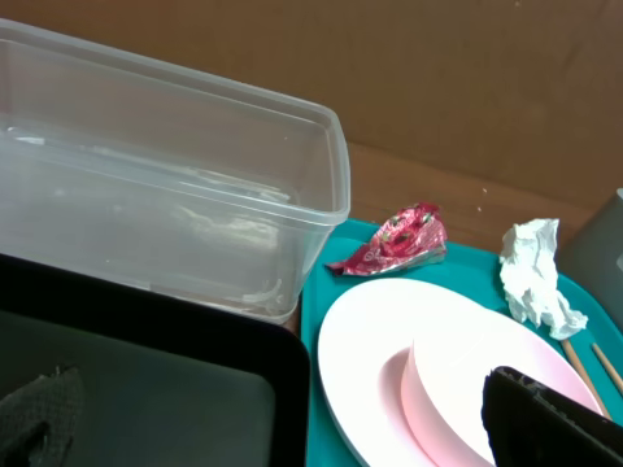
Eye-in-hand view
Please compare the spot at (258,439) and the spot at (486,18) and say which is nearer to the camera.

The spot at (258,439).

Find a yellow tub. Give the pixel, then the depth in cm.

Not in the image.

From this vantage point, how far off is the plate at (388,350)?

About 30.8 centimeters.

